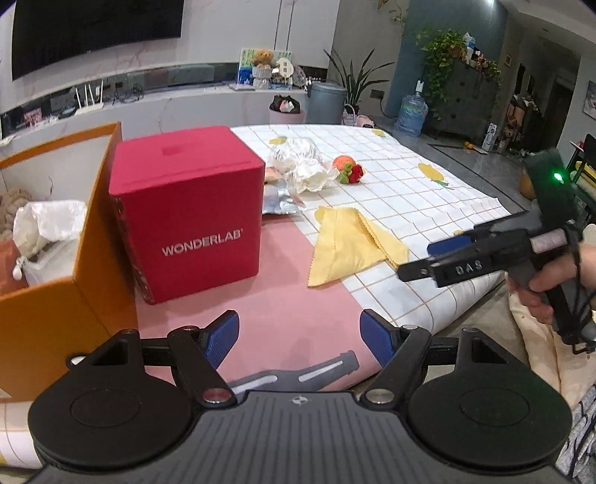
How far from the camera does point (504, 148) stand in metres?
3.094

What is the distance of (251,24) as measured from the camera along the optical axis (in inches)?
54.88

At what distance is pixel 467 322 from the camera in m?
0.294

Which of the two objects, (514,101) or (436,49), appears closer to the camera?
(436,49)

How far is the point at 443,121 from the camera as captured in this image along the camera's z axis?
2.401 m

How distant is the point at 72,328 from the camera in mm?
109

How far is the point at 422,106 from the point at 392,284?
2562mm

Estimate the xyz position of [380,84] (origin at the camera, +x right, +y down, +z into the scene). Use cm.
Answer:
(74.5, -150.2, 216.0)

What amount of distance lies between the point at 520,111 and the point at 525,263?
5162mm

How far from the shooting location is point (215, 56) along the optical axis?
1458 millimetres

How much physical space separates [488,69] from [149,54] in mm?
3426

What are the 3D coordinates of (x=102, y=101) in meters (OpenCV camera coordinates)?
(-1.229, -0.920, 1.235)

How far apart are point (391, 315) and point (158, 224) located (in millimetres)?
213

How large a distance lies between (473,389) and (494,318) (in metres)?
0.332

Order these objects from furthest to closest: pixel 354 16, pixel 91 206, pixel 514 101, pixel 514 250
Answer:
pixel 514 101, pixel 354 16, pixel 514 250, pixel 91 206

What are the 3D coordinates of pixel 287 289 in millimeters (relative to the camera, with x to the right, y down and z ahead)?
(-11, 38, 256)

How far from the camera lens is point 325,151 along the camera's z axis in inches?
21.40

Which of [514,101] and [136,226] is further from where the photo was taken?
[514,101]

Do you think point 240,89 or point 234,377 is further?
point 240,89

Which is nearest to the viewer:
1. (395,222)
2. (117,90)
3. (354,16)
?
(395,222)

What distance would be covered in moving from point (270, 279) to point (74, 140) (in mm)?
310

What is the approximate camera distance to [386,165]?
53.6cm

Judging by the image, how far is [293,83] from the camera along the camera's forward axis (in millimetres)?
1737
